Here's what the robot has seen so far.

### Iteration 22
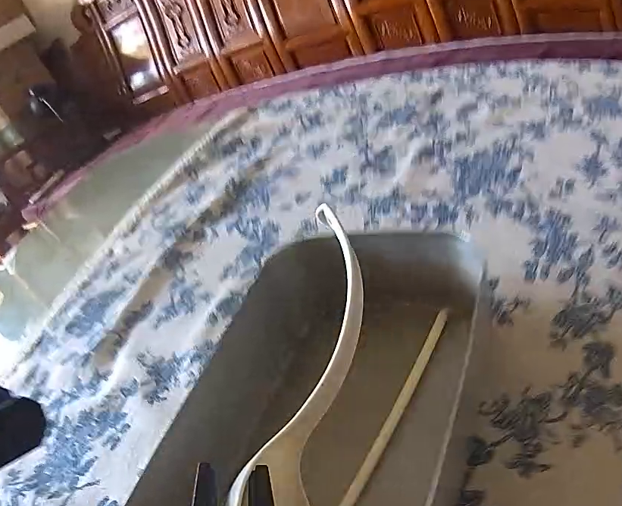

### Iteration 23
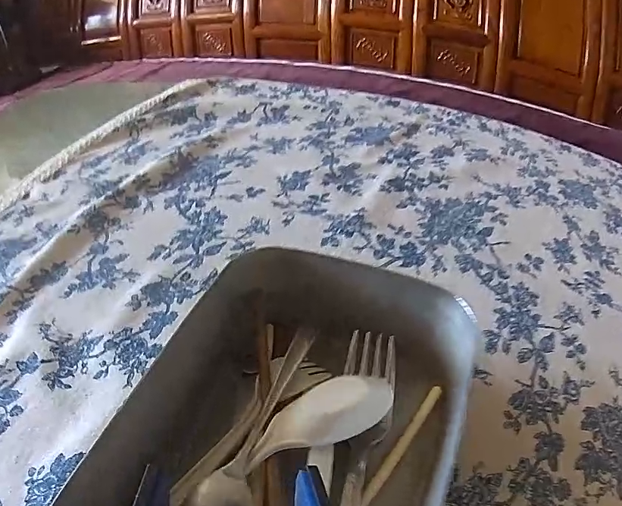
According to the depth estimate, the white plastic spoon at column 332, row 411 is 19 cm from the camera.
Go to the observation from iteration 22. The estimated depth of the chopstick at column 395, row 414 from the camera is 22 cm.
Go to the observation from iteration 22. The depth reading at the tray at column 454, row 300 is 25 cm.
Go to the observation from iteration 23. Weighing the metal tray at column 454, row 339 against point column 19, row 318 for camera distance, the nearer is the metal tray at column 454, row 339.
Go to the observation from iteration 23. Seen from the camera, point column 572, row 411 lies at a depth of 22 cm.
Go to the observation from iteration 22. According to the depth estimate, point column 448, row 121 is 46 cm from the camera.
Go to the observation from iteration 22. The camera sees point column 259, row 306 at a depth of 25 cm.
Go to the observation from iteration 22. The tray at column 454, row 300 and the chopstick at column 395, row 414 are 7 cm apart.
